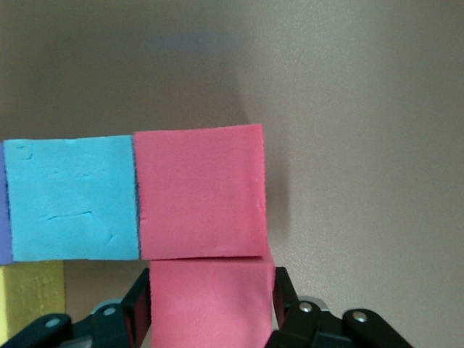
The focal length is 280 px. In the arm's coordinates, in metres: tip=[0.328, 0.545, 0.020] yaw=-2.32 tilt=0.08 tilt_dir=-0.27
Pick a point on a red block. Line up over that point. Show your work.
Red block: pixel (210, 304)
Going straight down, the gripper lands at: (215, 277)
Gap right in the picture ≈ 0.001 m
Gap up in the picture ≈ 0.001 m
Picture right, in the arm's axes = (cos(yaw), sin(yaw)) = (cos(-2.32), sin(-2.32)) = (-0.681, -0.732)
Picture up, in the arm's axes = (-sin(yaw), cos(yaw)) = (0.732, -0.681)
Move = gap right · picture right + gap up · picture up = 0.001 · (-0.681, -0.732) + 0.001 · (0.732, -0.681) = (0.000, -0.001) m
Target = tip + move = (0.328, 0.545) + (0.000, -0.001) = (0.328, 0.544) m
Distance to move = √(0.000² + (-0.001)²) = 0.001 m
Already lined up (within 0.02 m)? 0.001 < 0.02, so yes
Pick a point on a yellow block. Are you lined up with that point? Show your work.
Yellow block: pixel (29, 297)
Going straight down, the gripper lands at: (215, 277)
Gap right in the picture ≈ -0.102 m
Gap up in the picture ≈ -0.006 m
Picture right, in the arm's axes = (cos(yaw), sin(yaw)) = (cos(-2.32), sin(-2.32)) = (-0.681, -0.732)
Picture up, in the arm's axes = (-sin(yaw), cos(yaw)) = (0.732, -0.681)
Move = gap right · picture right + gap up · picture up = -0.102 · (-0.681, -0.732) + (-0.006) · (0.732, -0.681) = (0.065, 0.079) m
Target = tip + move = (0.328, 0.545) + (0.065, 0.079) = (0.393, 0.624) m
Distance to move = √(0.065² + 0.079²) = 0.102 m
Lined up (within 0.02 m)? 0.102 ≥ 0.02, so no
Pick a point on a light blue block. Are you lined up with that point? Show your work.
Light blue block: pixel (73, 196)
Going straight down, the gripper lands at: (215, 277)
Gap right in the picture ≈ -0.061 m
Gap up in the picture ≈ 0.052 m
Picture right, in the arm's axes = (cos(yaw), sin(yaw)) = (cos(-2.32), sin(-2.32)) = (-0.681, -0.732)
Picture up, in the arm's axes = (-sin(yaw), cos(yaw)) = (0.732, -0.681)
Move = gap right · picture right + gap up · picture up = -0.061 · (-0.681, -0.732) + 0.052 · (0.732, -0.681) = (0.080, 0.009) m
Target = tip + move = (0.328, 0.545) + (0.080, 0.009) = (0.408, 0.554) m
Distance to move = √(0.080² + 0.009²) = 0.081 m
Lined up (within 0.02 m)? 0.081 ≥ 0.02, so no
